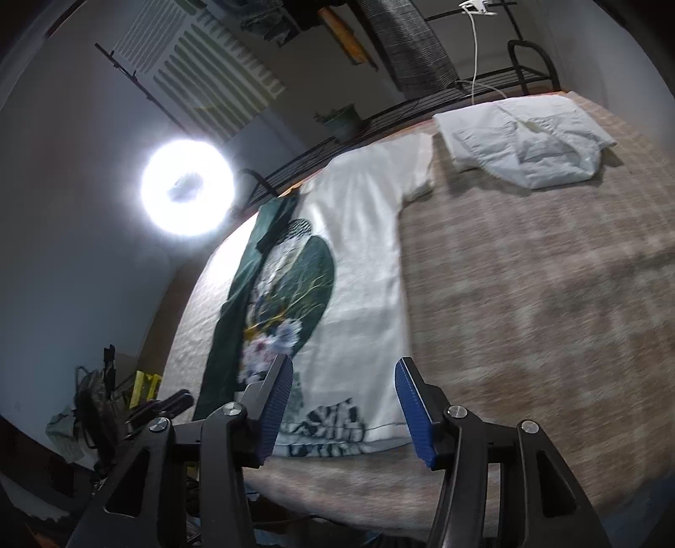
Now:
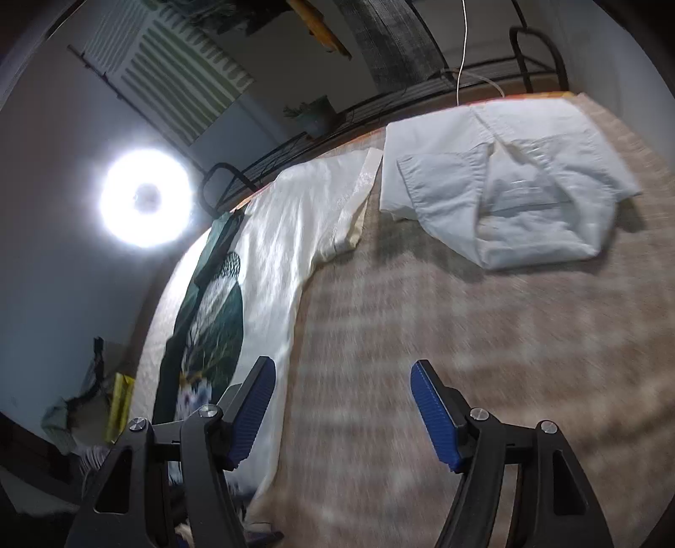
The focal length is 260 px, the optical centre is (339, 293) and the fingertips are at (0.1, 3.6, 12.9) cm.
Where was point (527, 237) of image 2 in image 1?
[550, 169]
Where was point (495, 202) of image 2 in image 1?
[525, 153]
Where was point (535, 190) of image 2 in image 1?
[549, 145]
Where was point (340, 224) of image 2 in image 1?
[416, 177]
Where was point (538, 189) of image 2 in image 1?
[551, 145]
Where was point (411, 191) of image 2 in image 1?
[471, 149]
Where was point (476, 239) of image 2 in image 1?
[521, 170]
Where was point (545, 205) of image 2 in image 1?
[557, 153]
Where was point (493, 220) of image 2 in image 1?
[527, 164]
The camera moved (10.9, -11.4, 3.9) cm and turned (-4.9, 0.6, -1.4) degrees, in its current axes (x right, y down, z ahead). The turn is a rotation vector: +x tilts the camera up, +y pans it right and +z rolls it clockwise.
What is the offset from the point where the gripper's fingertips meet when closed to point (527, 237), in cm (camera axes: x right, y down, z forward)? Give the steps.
Match in image 1: (550, 169)
Lens distortion: too large to triangulate
Depth ≈ 15.2 cm
Right of the camera ≈ 13.9 cm
Down from the camera ≈ -4.1 cm
Offset = (right, down, depth) - fingertips = (13.9, -4.1, 15.2) - (0.1, 3.6, 12.9) = (13.8, -7.7, 2.3) cm
Would closing now pinch that exact spot? no
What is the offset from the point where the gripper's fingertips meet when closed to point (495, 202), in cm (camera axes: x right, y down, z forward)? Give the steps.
Match in image 1: (525, 153)
Lens distortion: too large to triangulate
Depth ≈ 17.2 cm
Right of the camera ≈ 12.5 cm
Down from the camera ≈ -7.3 cm
Offset = (right, down, depth) - fingertips = (12.5, -7.3, 17.2) - (0.1, 3.6, 12.9) = (12.4, -10.9, 4.3) cm
Would closing now pinch that exact spot? no
